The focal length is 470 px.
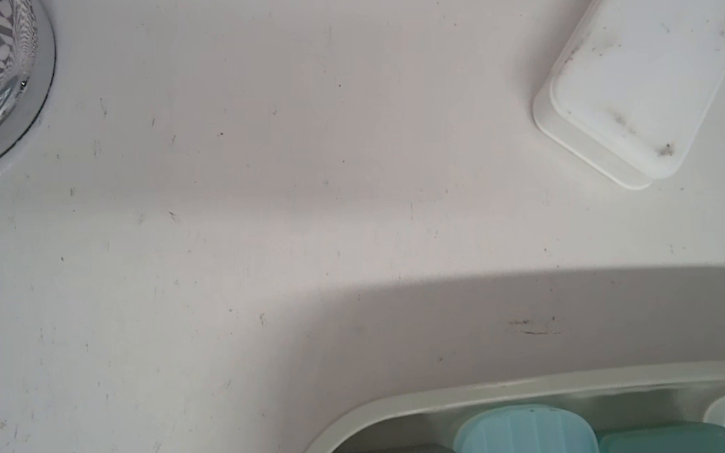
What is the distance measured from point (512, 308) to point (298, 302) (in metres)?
0.126

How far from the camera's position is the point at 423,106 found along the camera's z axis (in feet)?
1.004

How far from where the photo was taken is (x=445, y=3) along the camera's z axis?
32.7 centimetres

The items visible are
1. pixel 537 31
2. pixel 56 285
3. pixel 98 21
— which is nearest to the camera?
pixel 56 285

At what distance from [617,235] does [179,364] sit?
273 millimetres

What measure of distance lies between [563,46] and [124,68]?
0.951 feet

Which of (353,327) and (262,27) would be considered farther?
(262,27)

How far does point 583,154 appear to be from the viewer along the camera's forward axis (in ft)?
1.031

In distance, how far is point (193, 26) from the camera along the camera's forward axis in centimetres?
29.1

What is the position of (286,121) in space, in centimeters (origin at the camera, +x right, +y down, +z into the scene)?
(-4.8, -6.0, 28.7)

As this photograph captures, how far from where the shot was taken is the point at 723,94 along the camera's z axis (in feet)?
1.148

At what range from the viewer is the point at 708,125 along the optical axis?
0.342m

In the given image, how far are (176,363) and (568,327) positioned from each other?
225mm

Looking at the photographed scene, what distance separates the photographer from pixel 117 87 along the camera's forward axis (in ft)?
0.895

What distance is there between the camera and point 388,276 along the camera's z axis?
0.278 metres

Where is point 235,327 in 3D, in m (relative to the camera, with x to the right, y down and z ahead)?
(-0.071, 0.053, 0.256)

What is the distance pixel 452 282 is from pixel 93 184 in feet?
0.713

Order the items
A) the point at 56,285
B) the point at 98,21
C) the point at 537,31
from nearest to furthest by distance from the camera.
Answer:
the point at 56,285
the point at 98,21
the point at 537,31

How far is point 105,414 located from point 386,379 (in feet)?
0.497

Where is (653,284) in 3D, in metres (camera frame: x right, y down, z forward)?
(0.175, 0.033, 0.309)

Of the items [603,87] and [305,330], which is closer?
[305,330]

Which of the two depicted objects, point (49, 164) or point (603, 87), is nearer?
point (49, 164)

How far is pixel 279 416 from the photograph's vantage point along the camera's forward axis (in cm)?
25.1
